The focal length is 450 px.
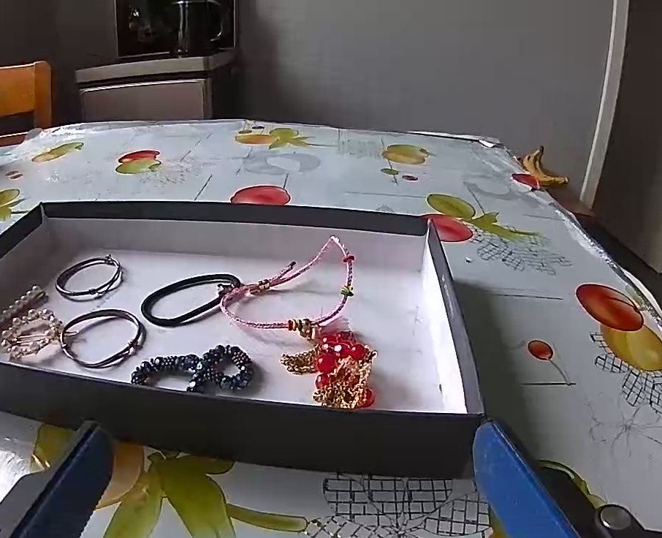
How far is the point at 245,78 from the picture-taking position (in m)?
1.390

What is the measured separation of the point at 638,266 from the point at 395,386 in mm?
2371

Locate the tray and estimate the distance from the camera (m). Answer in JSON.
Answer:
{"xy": [178, 408], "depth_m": 0.157}

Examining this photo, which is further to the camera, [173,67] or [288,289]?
[173,67]

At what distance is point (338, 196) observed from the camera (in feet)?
1.399

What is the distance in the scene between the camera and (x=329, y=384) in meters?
0.205

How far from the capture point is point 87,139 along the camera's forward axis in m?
0.609

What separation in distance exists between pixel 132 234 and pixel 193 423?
0.195m

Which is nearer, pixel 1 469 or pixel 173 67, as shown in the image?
pixel 1 469

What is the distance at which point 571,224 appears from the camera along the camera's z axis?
41.7cm

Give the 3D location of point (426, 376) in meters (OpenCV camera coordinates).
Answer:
(0.050, 0.055, 0.224)

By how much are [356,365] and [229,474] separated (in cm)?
7.5

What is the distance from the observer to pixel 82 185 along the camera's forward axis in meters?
0.441

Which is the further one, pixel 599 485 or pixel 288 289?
pixel 288 289

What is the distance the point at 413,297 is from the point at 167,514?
194 mm

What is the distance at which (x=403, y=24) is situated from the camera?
1281 mm

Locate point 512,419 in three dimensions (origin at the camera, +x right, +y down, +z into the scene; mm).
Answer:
(92, 73, 203)

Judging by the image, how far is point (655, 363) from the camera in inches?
9.49
